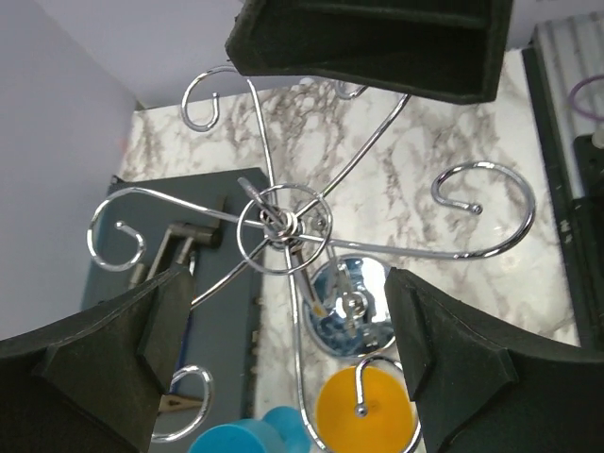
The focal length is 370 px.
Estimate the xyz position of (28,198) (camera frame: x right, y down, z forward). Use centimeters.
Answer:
(-41.0, -4.8, 54.2)

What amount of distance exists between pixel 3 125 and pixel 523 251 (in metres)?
0.728

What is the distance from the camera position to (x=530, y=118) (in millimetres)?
529

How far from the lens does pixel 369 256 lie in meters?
0.523

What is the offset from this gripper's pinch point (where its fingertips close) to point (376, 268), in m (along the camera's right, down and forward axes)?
(0.105, 0.033, 0.366)

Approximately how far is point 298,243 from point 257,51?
0.123 metres

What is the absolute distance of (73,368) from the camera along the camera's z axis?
74 millimetres

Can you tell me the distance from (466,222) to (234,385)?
14.88 inches

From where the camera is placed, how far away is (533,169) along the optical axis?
19.86 inches

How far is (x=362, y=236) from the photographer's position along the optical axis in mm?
538

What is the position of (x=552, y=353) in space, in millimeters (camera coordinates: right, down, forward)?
(44, 22, 65)

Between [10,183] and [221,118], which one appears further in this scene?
[221,118]

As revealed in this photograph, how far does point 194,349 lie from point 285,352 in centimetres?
12.4

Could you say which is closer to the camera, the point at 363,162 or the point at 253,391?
the point at 253,391

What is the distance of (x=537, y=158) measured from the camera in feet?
1.668

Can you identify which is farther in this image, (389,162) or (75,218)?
(75,218)

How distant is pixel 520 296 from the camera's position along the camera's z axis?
0.457 metres

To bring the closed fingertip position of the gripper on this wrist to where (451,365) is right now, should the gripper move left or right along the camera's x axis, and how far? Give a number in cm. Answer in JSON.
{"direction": "right", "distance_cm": 4.2}

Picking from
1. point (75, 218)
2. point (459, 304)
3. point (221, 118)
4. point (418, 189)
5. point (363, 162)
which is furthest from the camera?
point (221, 118)

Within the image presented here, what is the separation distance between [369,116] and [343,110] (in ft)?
0.150

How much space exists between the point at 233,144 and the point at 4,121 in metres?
0.329

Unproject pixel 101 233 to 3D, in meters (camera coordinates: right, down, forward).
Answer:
(-0.342, 0.004, 0.617)

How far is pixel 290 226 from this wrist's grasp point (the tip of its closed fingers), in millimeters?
63

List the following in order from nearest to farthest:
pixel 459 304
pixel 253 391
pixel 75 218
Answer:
1. pixel 459 304
2. pixel 253 391
3. pixel 75 218

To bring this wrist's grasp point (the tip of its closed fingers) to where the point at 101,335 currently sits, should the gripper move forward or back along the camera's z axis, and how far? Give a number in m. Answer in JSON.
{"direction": "back", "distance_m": 0.065}

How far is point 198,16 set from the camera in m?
0.586

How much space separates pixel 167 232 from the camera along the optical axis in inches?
21.68
